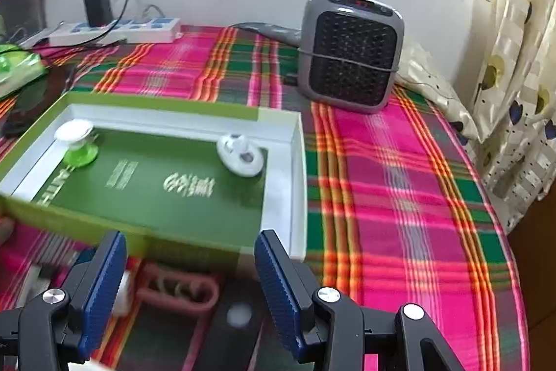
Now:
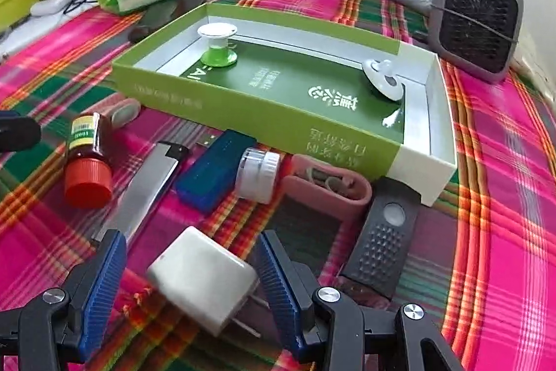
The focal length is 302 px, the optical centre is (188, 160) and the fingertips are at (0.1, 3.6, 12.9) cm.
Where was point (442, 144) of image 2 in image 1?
[299, 218]
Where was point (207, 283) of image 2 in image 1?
out of view
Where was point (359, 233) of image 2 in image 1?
[205, 337]
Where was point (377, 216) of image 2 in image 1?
[221, 320]
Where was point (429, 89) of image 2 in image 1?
[294, 150]
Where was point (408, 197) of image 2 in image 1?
[255, 293]
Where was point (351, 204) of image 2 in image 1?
[199, 309]
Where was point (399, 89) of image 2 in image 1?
[257, 162]
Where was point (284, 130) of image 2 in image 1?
[135, 241]
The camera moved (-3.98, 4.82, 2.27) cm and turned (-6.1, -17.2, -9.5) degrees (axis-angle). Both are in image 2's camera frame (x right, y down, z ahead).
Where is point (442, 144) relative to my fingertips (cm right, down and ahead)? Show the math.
Same point in image 1: (299, 218)
Lens distortion: too large to triangulate
Depth by eye ≈ 13.9 cm
Right of the camera ≈ 15.9 cm
Down from the camera ≈ -1.0 cm
From the fingertips = (right, down, depth) - fingertips = (15.9, -1.0, 13.9) - (0.1, 3.6, 12.9) = (15.8, -4.6, 1.0) cm
Between the fingers? no
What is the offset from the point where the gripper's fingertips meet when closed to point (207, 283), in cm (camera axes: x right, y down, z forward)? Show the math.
Same point in image 1: out of view, so can't triangulate
Depth by eye ≈ 11.4 cm
Right of the camera ≈ 0.8 cm
Down from the camera ≈ 4.9 cm
From the fingertips = (right, down, depth) - fingertips = (0.8, 4.9, 11.4) - (0.1, 3.6, 12.9) = (0.7, 1.3, -1.5) cm
Between the fingers? yes
